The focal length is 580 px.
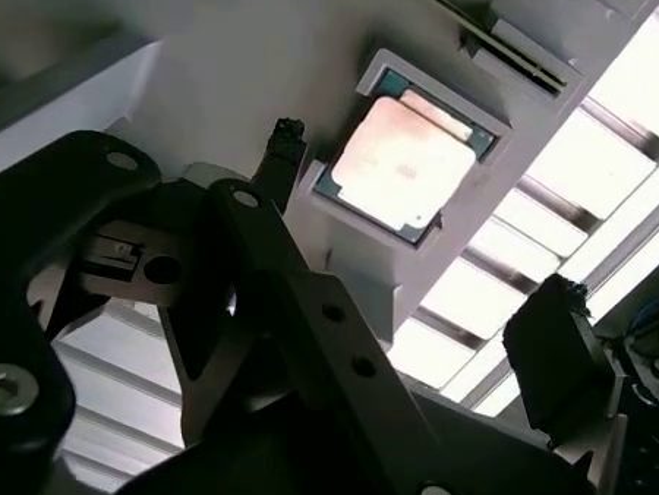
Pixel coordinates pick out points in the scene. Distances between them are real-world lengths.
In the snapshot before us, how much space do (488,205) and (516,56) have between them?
0.233 feet

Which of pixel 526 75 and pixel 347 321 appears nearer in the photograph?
pixel 347 321

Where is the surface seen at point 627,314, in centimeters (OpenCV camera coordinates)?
(67.5, 15.1, 125.7)

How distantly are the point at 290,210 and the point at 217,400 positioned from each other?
149 millimetres

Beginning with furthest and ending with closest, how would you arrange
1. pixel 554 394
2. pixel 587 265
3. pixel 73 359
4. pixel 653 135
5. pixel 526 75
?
pixel 73 359 > pixel 587 265 > pixel 653 135 > pixel 526 75 > pixel 554 394

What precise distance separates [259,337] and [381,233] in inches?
5.64

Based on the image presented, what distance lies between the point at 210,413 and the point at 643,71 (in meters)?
0.197

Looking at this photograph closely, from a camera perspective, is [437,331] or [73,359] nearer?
[437,331]

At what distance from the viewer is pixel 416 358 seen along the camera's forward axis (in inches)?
11.31

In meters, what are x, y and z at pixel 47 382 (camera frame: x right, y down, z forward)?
(-0.029, 0.014, 0.063)

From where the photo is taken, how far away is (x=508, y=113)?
0.695 ft

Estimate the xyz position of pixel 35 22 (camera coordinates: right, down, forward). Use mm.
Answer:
(-103, -79, 215)

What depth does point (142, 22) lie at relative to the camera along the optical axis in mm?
211

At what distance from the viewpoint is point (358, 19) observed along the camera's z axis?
0.202m

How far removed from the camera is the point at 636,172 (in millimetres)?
227

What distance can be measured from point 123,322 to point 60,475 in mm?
241

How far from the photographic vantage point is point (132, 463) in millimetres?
348

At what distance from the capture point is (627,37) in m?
0.195

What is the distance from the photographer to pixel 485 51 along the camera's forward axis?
0.181 metres

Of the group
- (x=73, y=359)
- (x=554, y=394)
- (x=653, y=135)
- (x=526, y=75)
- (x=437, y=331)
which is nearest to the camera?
(x=554, y=394)

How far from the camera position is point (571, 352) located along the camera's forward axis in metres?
0.125

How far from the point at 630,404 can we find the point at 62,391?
0.097 m

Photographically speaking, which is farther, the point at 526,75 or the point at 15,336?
the point at 526,75
